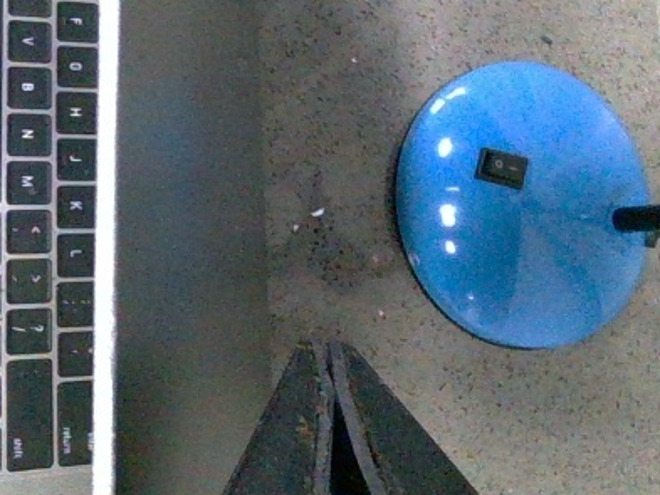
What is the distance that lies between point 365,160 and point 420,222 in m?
0.04

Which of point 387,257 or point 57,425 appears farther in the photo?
point 387,257

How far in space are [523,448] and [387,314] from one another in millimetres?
94

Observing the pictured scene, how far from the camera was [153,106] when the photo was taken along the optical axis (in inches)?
4.16

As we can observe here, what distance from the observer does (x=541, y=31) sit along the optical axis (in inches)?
13.97

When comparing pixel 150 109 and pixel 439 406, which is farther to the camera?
pixel 439 406

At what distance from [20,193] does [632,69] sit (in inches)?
12.57

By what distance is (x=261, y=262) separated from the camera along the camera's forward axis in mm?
266

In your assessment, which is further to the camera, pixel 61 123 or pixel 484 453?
pixel 484 453

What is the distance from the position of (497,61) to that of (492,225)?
0.302 feet

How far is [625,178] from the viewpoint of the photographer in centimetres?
33.6

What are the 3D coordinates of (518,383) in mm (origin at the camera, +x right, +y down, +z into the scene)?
(88, 64, 333)

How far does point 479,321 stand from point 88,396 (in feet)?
0.57

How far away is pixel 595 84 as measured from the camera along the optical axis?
365 millimetres

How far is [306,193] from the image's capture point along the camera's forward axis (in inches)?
11.75

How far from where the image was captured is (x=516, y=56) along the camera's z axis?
13.68 inches

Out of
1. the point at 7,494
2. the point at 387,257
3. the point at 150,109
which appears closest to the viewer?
the point at 150,109

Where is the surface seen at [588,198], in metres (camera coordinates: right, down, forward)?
(0.119, -0.023, 0.324)

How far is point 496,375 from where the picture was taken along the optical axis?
328 millimetres

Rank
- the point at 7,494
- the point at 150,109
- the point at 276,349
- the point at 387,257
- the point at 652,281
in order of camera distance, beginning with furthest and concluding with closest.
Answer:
the point at 652,281 > the point at 387,257 > the point at 276,349 > the point at 7,494 > the point at 150,109

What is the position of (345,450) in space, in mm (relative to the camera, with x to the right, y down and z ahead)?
(2, 25, 85)

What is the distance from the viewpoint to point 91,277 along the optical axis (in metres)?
0.25

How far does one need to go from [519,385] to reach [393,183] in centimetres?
11.4
